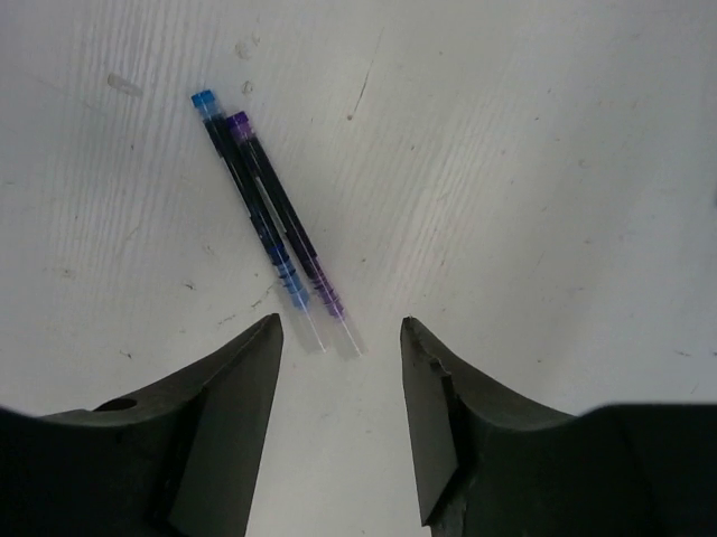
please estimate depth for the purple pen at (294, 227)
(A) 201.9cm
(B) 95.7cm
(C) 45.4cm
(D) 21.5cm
D
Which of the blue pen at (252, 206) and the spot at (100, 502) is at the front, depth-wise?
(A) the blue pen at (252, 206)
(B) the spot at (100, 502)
B
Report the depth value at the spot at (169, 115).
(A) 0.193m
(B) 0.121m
A
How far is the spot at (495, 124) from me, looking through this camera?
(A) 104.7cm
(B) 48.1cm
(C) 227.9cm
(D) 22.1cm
D
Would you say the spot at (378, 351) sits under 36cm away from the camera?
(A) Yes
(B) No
A
